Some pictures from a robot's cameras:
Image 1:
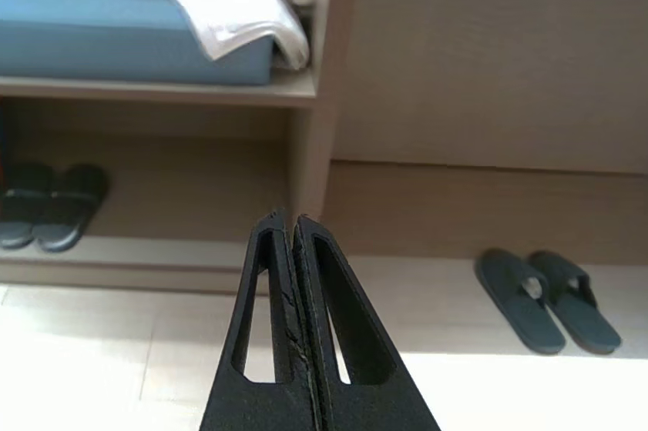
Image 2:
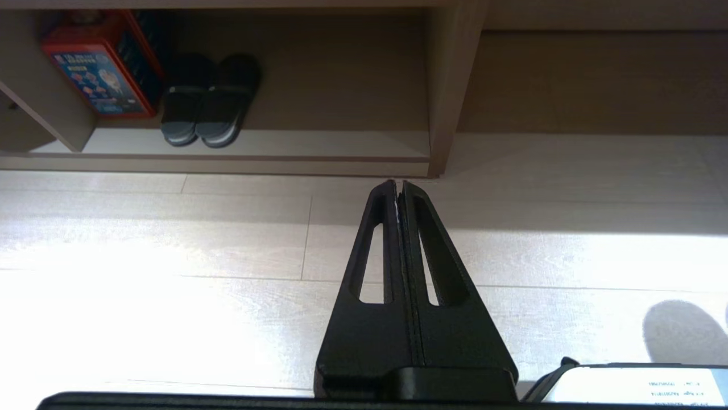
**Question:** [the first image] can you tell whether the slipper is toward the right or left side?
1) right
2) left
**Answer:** 1) right

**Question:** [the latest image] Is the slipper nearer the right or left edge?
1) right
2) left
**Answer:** 2) left

